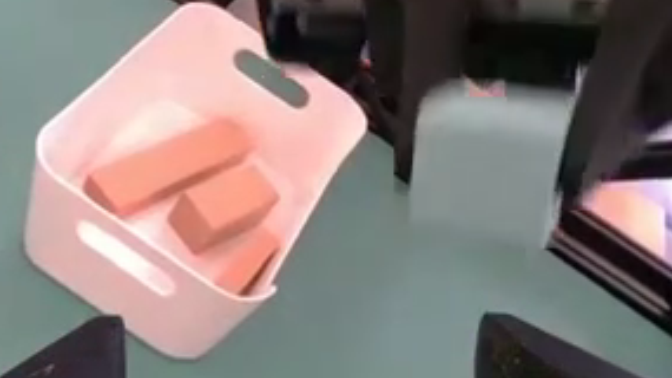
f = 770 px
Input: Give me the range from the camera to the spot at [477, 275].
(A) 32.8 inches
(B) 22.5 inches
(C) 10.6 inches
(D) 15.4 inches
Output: (B)
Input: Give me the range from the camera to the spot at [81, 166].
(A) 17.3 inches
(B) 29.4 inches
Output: (A)
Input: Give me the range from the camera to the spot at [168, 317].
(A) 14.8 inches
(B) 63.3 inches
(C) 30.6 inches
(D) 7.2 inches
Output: (A)
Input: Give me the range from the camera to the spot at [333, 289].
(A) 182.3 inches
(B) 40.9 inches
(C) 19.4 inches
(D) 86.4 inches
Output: (C)
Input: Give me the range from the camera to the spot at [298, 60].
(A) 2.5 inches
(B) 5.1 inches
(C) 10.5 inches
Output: (C)
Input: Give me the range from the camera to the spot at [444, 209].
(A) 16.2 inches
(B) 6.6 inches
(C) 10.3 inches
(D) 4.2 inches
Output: (B)
